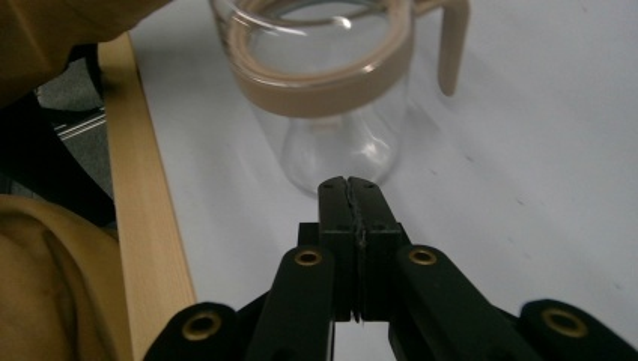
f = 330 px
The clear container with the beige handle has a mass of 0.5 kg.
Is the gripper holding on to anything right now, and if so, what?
nothing, its jaws are closed
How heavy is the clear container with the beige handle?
The clear container has a mass of 0.5 kg.
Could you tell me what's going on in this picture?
A closed black gripper points toward a clear container with a beige band and handle on a white tabletop, with brown fabric along the left side.
How far back from the lens is the jar @ column 331, row 91 in mm? Leave out the unit.
113
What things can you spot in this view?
glass container, table, black gripper, brown fabric
